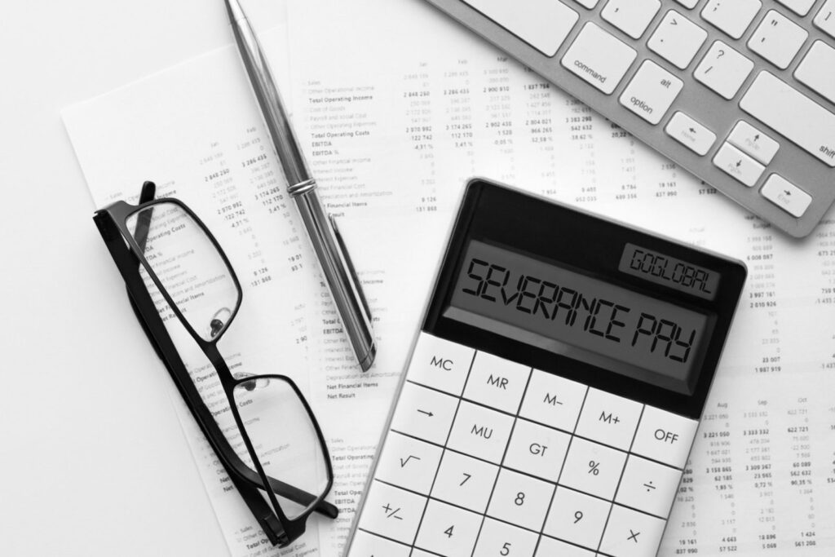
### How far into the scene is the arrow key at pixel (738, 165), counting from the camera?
36.3 cm

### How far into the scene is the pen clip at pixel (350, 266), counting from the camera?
36.9 cm

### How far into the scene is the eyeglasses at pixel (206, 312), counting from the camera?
37.5 cm

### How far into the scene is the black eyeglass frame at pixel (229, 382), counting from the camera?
36.4 cm

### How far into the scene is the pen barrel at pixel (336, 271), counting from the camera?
36.6 cm

